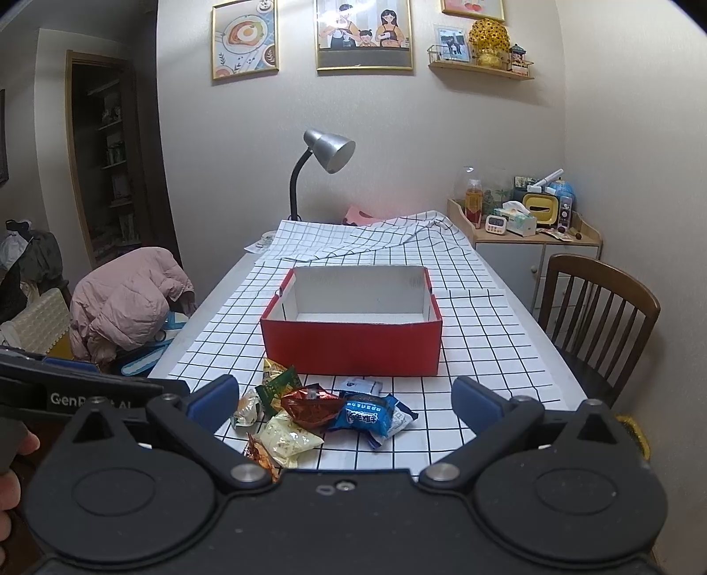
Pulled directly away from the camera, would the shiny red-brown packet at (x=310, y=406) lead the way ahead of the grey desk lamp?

no

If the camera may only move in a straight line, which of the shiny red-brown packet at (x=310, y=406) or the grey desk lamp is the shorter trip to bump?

the shiny red-brown packet

